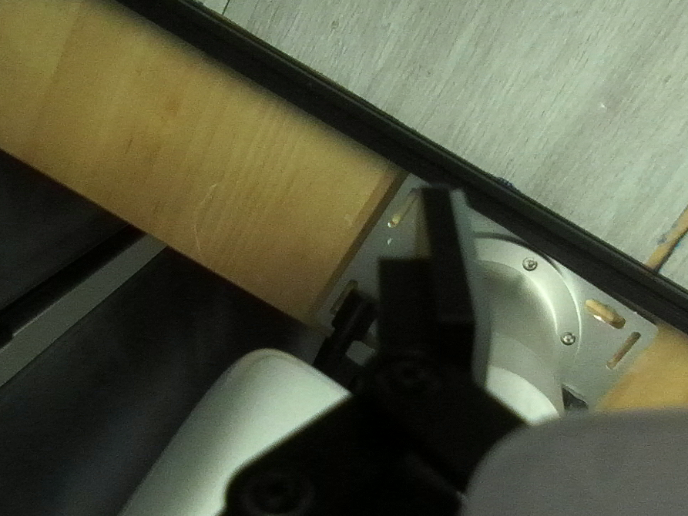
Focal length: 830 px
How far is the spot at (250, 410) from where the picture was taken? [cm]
27.2 cm
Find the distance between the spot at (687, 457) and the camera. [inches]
3.0 in
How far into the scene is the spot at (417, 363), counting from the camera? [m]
0.107 m
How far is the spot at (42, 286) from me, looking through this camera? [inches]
30.8 in
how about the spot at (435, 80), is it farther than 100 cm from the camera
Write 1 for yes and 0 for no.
0
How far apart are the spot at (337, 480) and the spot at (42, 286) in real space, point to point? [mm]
740 mm
